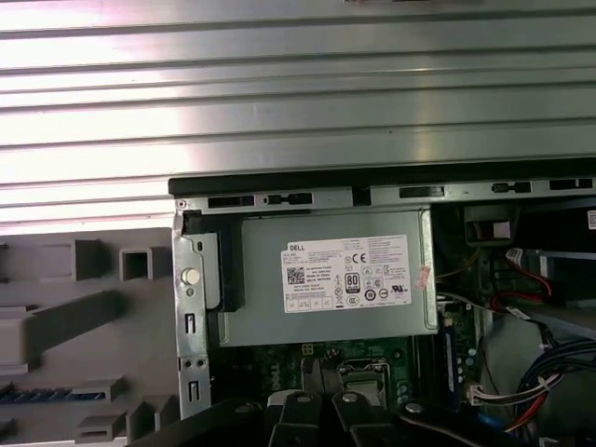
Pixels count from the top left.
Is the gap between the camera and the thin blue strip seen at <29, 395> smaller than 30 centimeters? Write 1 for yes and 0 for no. 0
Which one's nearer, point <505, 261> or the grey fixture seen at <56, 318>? the grey fixture seen at <56, 318>
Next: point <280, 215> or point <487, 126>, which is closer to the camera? point <280, 215>
